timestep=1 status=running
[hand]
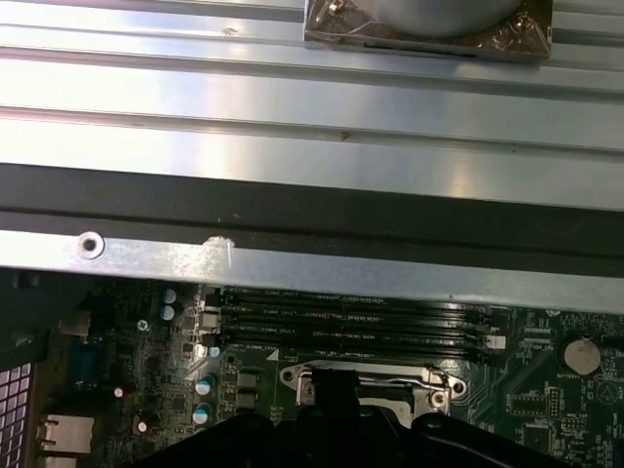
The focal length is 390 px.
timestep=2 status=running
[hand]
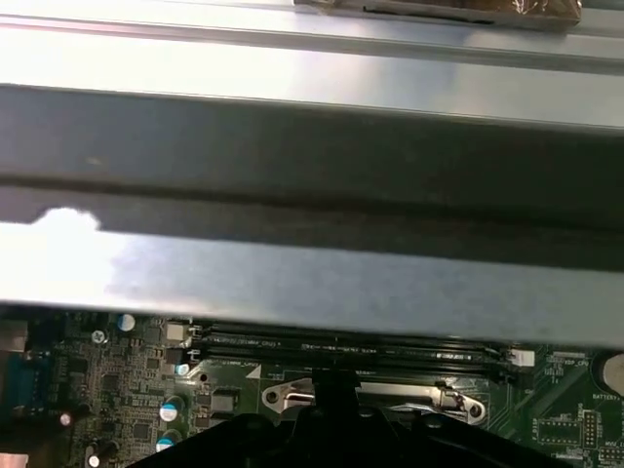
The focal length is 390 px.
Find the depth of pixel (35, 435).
Roughly 6.3 inches.
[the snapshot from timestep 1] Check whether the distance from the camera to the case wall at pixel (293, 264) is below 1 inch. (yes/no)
No.
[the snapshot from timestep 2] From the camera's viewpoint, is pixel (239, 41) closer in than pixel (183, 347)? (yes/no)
No.
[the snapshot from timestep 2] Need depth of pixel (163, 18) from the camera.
Around 8.6 inches.
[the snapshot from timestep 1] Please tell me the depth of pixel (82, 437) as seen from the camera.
Roughly 7.2 inches.
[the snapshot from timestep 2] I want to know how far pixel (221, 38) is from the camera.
Approximately 8.6 inches.
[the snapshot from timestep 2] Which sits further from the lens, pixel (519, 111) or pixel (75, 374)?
Pixel (519, 111), it's more distant.
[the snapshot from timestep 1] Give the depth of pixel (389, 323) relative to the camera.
8.5 inches from the camera.
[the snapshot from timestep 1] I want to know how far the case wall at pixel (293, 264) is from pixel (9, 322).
Straight line: 4.8 inches.
